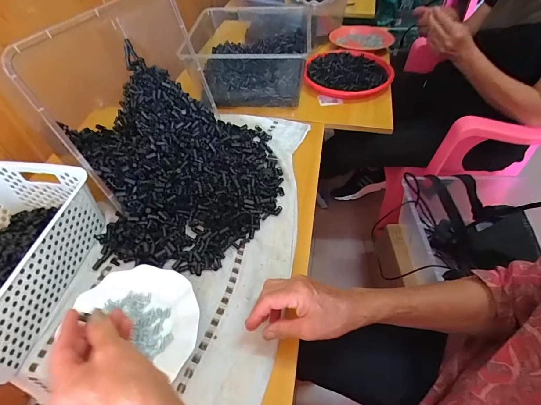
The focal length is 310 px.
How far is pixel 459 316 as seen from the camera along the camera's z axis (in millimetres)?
391

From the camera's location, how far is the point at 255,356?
0.416 m

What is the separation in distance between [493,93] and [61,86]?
3.093ft

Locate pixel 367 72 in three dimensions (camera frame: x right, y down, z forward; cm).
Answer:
(26.4, -35.2, 84.9)

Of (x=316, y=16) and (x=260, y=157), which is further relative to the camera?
(x=316, y=16)

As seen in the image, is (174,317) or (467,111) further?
(467,111)

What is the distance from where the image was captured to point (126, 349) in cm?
28.2

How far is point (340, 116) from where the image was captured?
0.806 metres

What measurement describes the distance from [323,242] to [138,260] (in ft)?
2.243

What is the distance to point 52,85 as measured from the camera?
0.615 meters

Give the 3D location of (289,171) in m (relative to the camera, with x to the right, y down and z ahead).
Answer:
(0.038, -0.063, 0.629)

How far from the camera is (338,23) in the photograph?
1286mm

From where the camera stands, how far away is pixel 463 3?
1.615 m

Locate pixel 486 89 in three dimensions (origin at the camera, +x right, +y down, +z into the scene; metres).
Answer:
(0.506, -0.266, 0.734)

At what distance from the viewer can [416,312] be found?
390 mm

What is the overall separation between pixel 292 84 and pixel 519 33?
572mm

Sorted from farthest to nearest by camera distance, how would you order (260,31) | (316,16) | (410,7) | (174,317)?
(410,7)
(316,16)
(260,31)
(174,317)

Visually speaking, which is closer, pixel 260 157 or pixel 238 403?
pixel 238 403

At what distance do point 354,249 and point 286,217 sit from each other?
58.0 centimetres

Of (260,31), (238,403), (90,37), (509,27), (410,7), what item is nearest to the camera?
(238,403)

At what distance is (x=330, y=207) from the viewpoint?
118.6 cm

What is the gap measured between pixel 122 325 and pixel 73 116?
534mm

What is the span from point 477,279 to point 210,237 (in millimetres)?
386
